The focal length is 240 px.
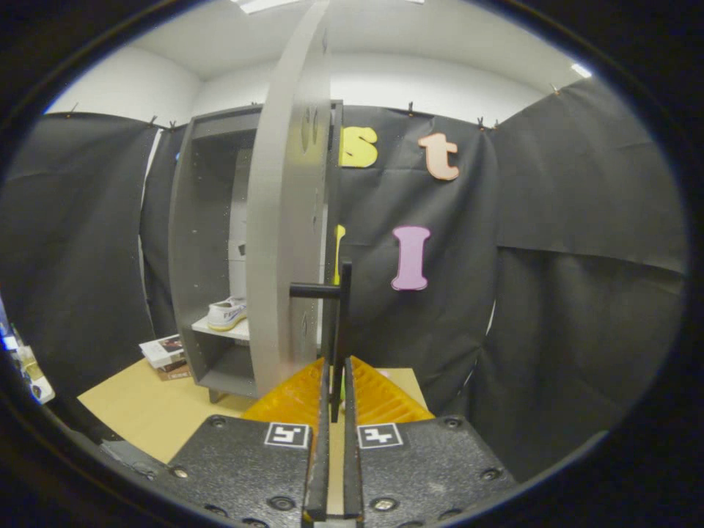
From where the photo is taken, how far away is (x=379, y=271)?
45.7 cm

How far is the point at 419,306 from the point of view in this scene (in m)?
0.47

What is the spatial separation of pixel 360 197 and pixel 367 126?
19.7 centimetres

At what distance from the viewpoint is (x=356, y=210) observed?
0.44 meters

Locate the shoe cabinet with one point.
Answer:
[204,249]

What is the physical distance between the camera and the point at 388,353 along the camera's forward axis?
0.47m

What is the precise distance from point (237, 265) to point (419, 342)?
1.319ft

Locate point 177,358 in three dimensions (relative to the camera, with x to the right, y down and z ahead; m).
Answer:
(-0.291, 0.186, 0.285)

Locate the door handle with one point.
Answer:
(339, 323)

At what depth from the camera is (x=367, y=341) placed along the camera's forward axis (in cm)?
47.0

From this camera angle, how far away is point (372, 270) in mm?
456

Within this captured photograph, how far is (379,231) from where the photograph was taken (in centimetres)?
45.1

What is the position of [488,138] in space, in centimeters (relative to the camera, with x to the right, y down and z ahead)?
(33.9, -34.9, 42.0)

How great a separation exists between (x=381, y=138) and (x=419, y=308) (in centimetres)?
41.6

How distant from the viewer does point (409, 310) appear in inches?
18.35

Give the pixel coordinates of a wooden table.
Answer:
(152, 411)
